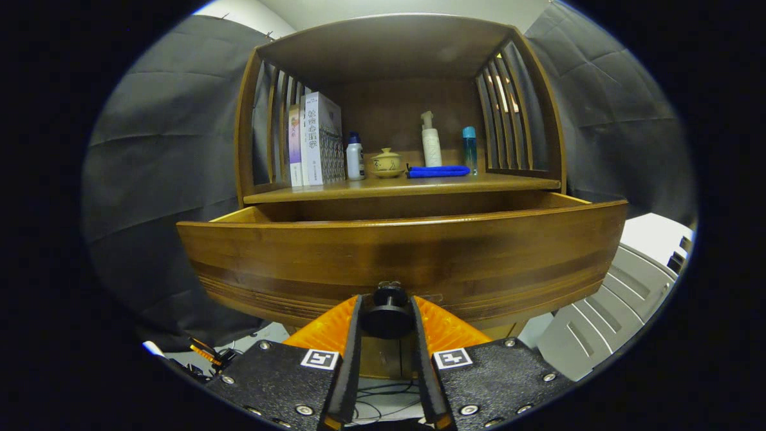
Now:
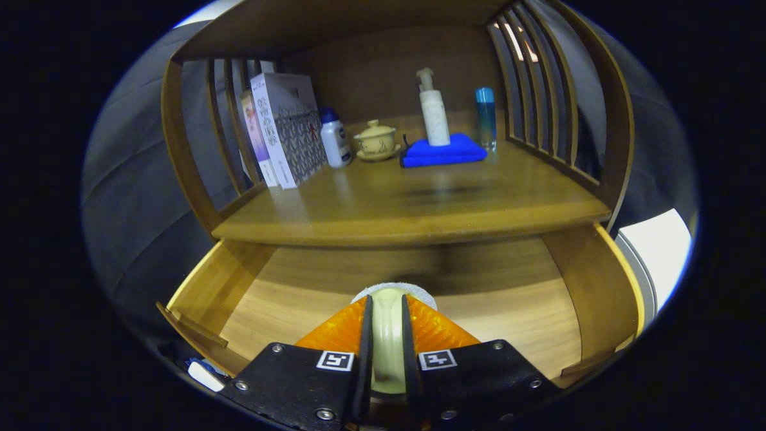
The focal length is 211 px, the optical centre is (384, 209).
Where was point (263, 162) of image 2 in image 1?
[294, 164]
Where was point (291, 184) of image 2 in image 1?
[319, 181]
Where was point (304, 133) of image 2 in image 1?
[333, 149]
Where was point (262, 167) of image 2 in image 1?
[292, 168]
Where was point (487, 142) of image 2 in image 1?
[470, 165]
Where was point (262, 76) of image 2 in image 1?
[316, 94]
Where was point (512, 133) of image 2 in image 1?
[490, 164]
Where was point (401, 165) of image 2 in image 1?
[406, 176]
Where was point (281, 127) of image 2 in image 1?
[321, 136]
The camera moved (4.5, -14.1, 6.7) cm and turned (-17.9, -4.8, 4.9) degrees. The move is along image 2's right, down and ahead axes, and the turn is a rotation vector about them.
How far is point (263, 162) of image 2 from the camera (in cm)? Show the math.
In image 1: (294, 164)
Lens distortion: too large to triangulate
Depth ≈ 35.9 cm
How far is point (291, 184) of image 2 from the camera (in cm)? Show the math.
In image 1: (319, 181)
Lens distortion: small
With the camera's turn undone = (319, 181) rotated by (17.9, 4.8, -4.9) degrees = (328, 116)
Parallax in y = 116 - 184 = -68 px
Pixels from centre = 116 - 209 = -93 px
Depth = (focal length * move down - pixels from centre * move ahead) / parallax = (211 * (-14.1) - (-93) * 6.7) / (-68) = (-2975.1 - (-623.1)) / (-68) = -2352 / (-68) = 34.6 cm
